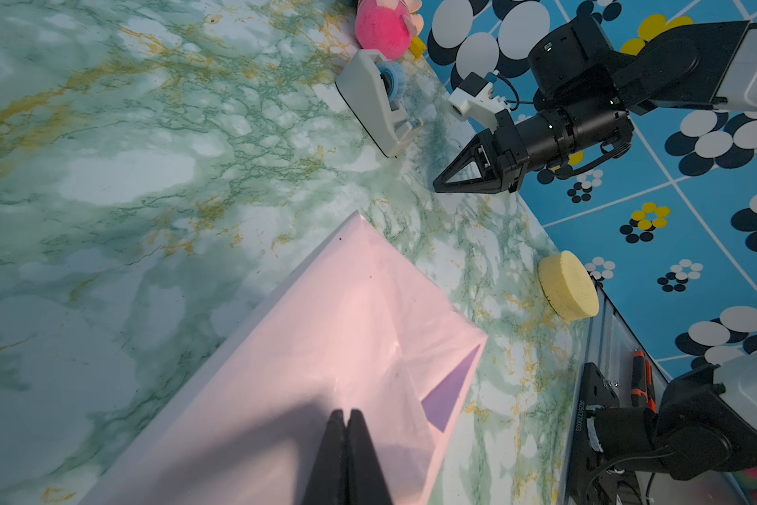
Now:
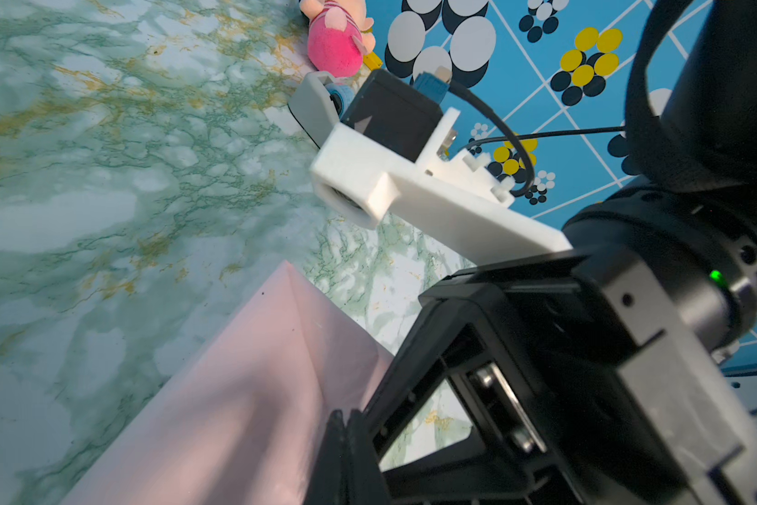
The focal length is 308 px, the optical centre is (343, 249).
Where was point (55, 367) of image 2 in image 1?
[121, 317]
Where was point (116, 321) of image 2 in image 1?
[176, 279]
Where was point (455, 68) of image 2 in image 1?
[503, 56]
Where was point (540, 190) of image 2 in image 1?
[585, 187]
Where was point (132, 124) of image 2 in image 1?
[191, 89]
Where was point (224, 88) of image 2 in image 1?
[276, 62]
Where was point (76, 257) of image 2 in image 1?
[141, 213]
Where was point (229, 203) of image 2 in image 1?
[280, 175]
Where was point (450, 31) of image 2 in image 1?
[500, 16]
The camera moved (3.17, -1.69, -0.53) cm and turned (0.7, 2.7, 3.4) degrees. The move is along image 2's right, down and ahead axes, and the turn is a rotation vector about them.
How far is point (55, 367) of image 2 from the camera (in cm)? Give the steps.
Same point in image 1: (121, 317)
Lens distortion: small
With the camera's turn undone = (121, 317) rotated by (-0.7, -2.7, -3.4) degrees = (102, 338)
Disparity in x = 102 - 55 = 47 px
Pixels from centre = 102 - 343 = -241 px
Depth = (focal length * move right - pixels from centre * move ahead) / disparity = (308 * 3.17 - (-241) * (-0.53)) / 47 = (976.36 - 127.73) / 47 = 848.63 / 47 = 18.1 cm
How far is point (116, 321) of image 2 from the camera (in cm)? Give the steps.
Same point in image 1: (176, 279)
Lens distortion: small
With the camera's turn undone = (176, 279) rotated by (-0.7, -2.7, -3.4) degrees = (159, 294)
Disparity in x = 159 - 116 = 43 px
Pixels from centre = 159 - 343 = -184 px
Depth = (focal length * move right - pixels from centre * move ahead) / disparity = (308 * 3.17 - (-184) * (-0.53)) / 43 = (976.36 - 97.52) / 43 = 878.84 / 43 = 20.4 cm
